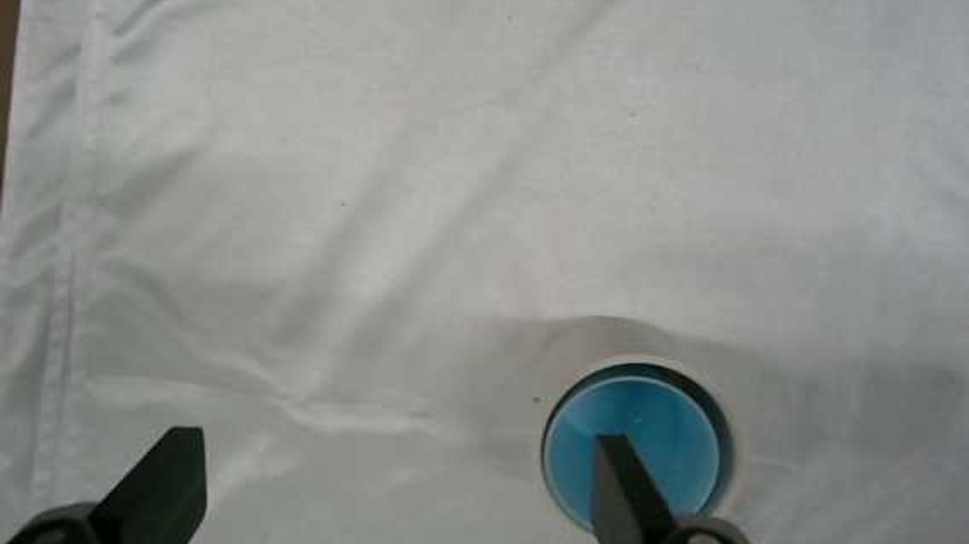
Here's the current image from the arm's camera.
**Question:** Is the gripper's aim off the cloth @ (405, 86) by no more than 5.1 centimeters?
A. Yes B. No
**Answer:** B

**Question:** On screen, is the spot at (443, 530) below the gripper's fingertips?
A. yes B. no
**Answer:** A

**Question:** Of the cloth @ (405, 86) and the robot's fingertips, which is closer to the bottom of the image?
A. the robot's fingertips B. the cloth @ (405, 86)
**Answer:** A

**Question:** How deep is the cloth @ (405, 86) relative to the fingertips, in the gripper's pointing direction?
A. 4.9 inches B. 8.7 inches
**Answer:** B

